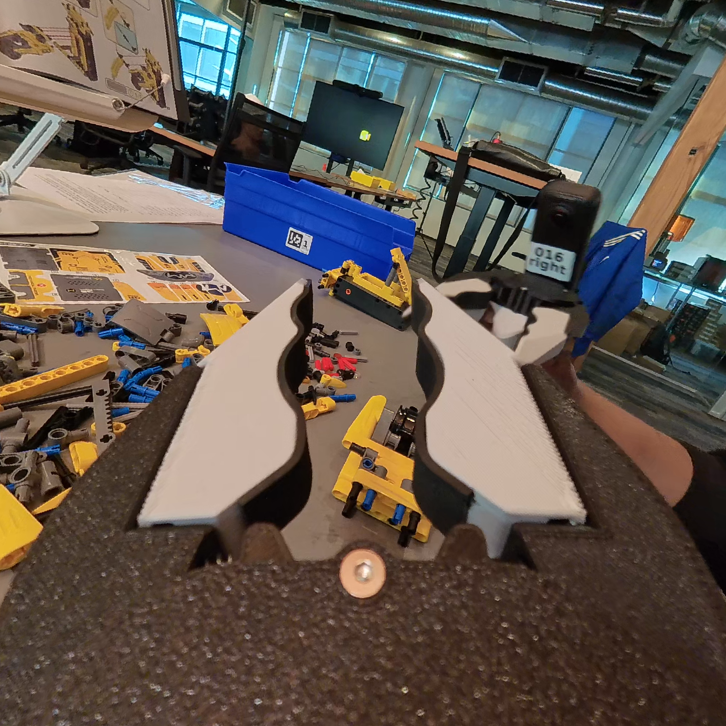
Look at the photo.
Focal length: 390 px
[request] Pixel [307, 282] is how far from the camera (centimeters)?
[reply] Roughly 13.4 cm from the viewpoint.
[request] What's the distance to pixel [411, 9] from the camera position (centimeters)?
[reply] About 442.3 cm from the camera.
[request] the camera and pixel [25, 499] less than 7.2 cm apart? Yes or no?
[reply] no
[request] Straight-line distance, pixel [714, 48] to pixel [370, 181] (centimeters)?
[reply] ~307.8 cm
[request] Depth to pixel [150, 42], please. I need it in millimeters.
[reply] I'd estimate 397 mm.
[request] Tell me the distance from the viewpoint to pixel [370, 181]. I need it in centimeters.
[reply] It's 422.6 cm away.
